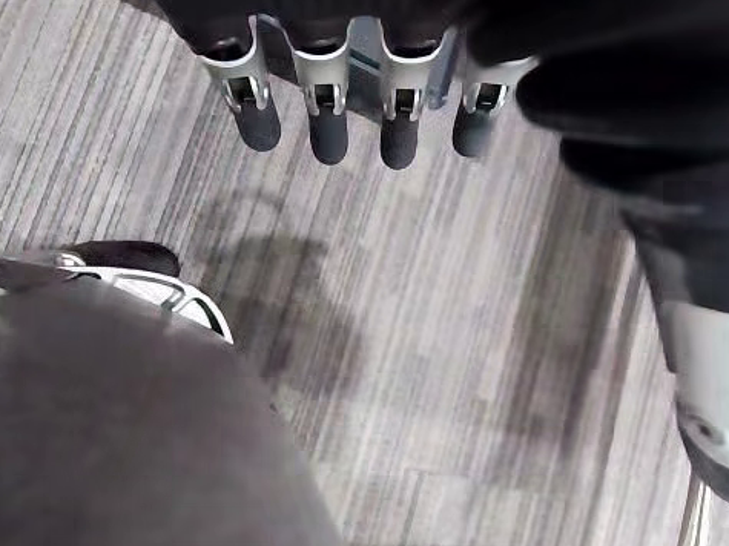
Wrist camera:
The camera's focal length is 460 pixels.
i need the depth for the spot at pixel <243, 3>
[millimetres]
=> approximately 82 mm
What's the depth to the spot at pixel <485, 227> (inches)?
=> approximately 27 in
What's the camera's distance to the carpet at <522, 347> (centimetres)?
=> approximately 70 cm
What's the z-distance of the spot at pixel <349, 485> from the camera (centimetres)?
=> approximately 63 cm
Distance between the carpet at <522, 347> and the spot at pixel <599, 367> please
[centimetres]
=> approximately 15 cm
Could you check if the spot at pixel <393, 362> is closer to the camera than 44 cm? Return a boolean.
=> false
